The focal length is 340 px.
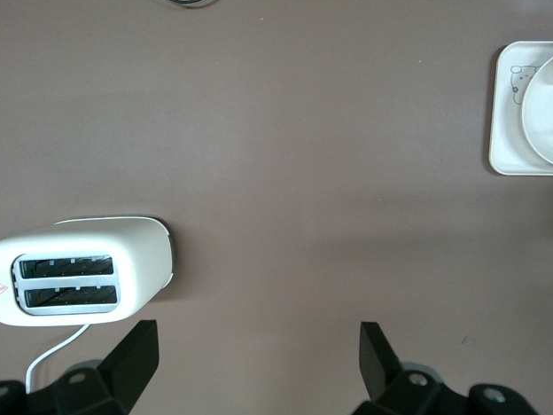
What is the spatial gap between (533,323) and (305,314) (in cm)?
43.0

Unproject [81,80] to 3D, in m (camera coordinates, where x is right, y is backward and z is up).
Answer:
(-0.335, -0.590, 0.218)

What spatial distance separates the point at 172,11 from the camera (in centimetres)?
57.6

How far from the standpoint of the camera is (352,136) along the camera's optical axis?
0.597 metres

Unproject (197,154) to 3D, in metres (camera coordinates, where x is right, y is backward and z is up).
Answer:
(-0.139, -0.603, 0.092)

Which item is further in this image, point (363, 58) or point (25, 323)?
point (363, 58)

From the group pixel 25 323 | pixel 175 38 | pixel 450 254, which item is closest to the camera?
pixel 25 323

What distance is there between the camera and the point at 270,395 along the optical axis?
654mm

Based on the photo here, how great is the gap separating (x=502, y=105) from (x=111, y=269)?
68.9cm

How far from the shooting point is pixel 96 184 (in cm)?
61.1

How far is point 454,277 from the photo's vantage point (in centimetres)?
62.3

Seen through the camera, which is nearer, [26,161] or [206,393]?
[26,161]

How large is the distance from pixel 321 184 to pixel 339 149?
68mm

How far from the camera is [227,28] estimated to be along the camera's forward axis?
0.578 m

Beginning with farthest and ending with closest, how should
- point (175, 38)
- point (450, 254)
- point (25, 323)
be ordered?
1. point (450, 254)
2. point (175, 38)
3. point (25, 323)

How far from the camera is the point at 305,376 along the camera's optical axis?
648 mm

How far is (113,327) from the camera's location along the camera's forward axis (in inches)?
25.24

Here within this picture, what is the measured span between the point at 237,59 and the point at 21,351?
2.202ft

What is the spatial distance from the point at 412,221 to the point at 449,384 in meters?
0.330

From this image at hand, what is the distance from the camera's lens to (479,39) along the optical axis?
0.576 m

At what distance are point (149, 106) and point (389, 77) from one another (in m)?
0.415

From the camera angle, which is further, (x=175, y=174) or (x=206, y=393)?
(x=206, y=393)

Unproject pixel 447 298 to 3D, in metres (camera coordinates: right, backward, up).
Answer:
(0.318, -0.628, -0.169)
